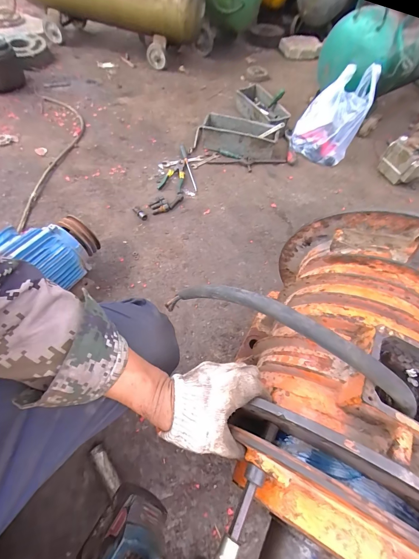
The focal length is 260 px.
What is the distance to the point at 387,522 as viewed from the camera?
0.230 meters

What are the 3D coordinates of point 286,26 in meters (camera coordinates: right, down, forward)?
(0.437, -1.440, 1.488)

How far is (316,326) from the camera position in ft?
0.896

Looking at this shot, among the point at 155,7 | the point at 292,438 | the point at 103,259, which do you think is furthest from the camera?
the point at 155,7

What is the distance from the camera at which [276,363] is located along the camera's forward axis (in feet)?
1.252

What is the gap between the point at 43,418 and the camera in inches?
12.78

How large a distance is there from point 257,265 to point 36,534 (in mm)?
765

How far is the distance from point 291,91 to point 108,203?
48.03 inches

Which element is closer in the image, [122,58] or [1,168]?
[1,168]

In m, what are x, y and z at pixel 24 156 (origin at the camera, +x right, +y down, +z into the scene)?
(-0.750, -0.498, 1.060)

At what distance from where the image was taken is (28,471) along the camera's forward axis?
315 mm

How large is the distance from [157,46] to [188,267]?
119.6 cm

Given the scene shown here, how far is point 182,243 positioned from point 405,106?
5.042 feet

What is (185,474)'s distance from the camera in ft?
1.778

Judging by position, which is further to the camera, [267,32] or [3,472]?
[267,32]

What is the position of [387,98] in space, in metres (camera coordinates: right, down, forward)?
(0.931, -0.946, 1.363)

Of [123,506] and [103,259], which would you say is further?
[103,259]

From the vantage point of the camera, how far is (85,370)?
286 mm

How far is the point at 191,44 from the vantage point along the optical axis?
1.343 metres

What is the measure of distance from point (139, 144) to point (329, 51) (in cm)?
79.0

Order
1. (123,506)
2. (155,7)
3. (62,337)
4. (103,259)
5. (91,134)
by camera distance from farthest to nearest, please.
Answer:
1. (91,134)
2. (155,7)
3. (103,259)
4. (123,506)
5. (62,337)

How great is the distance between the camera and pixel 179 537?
49.1cm

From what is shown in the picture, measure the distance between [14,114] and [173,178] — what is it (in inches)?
34.46
